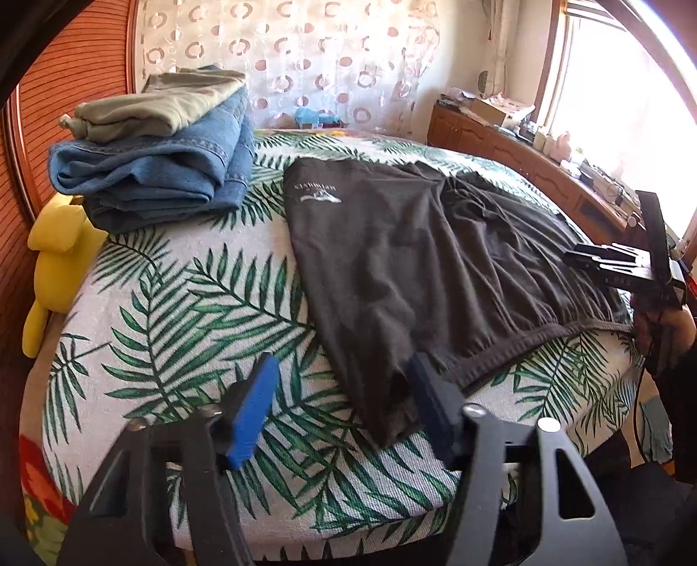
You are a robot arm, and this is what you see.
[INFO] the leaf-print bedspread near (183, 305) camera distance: 5.8 in
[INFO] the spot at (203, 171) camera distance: 6.5 in
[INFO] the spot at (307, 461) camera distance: 4.0 in
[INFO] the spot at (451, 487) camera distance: 3.7 in
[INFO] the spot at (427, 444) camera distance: 4.4 in
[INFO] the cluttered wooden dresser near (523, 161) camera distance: 46.4 in
